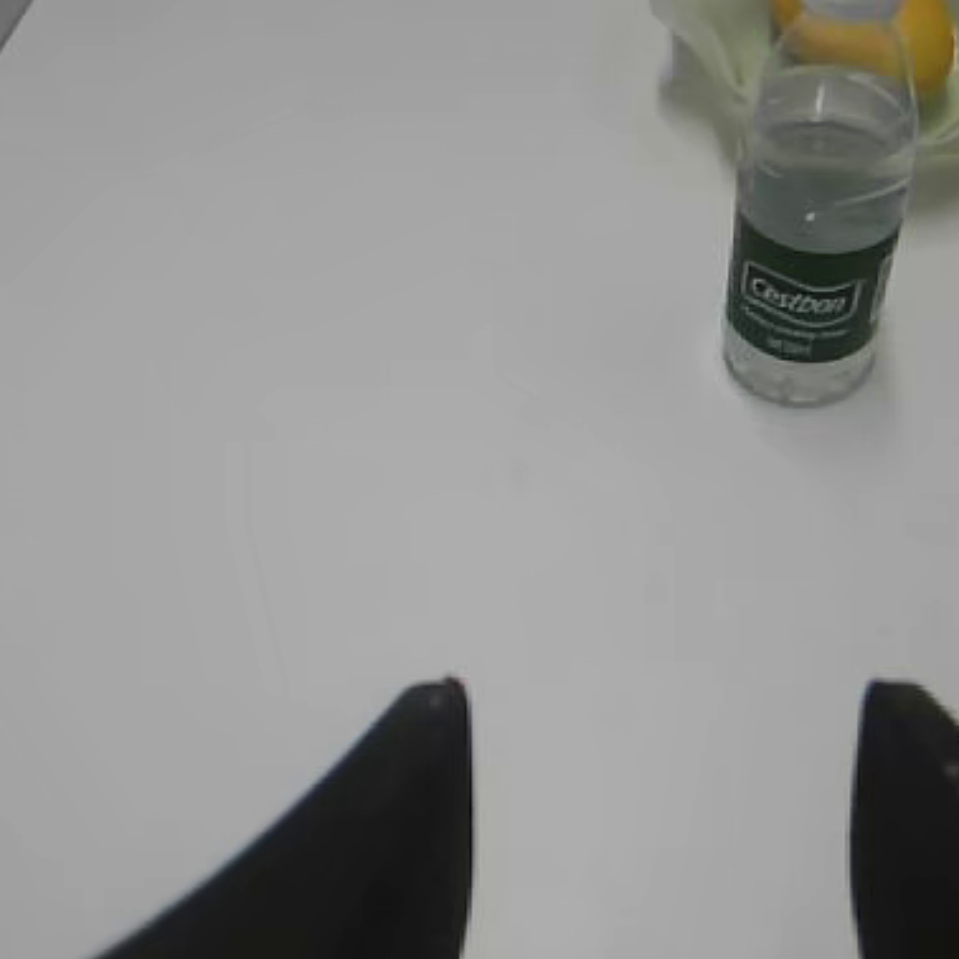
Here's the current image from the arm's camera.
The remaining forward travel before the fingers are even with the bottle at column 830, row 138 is 30.2 centimetres.
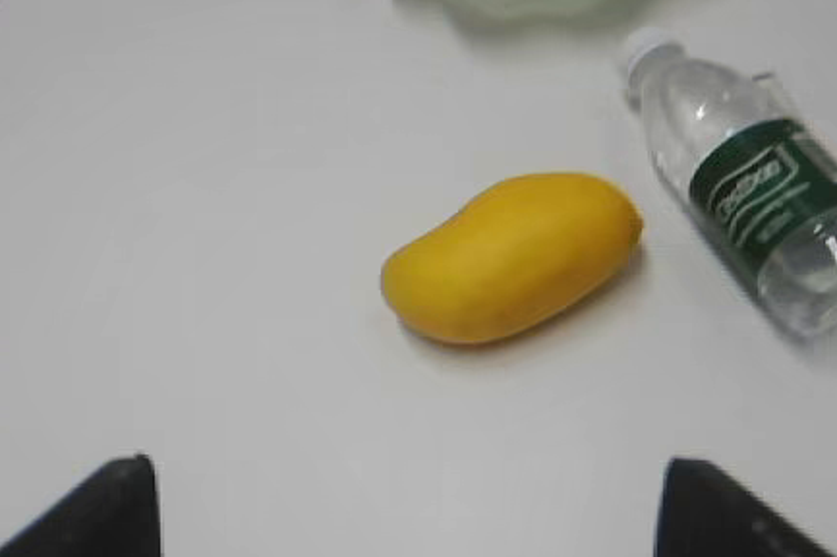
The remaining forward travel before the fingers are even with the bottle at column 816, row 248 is 25.6 centimetres.
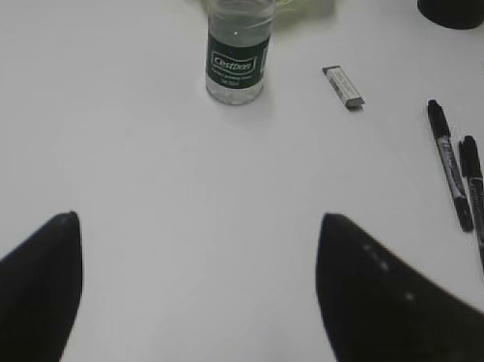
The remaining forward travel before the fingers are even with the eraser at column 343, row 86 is 36.7 centimetres.
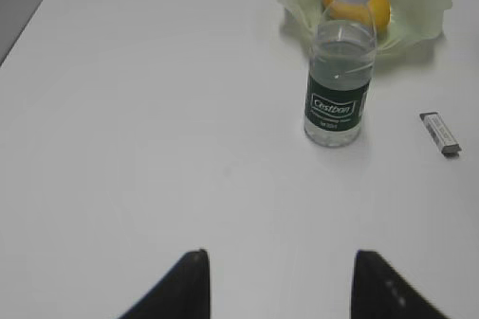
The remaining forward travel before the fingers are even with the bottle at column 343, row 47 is 30.1 centimetres.
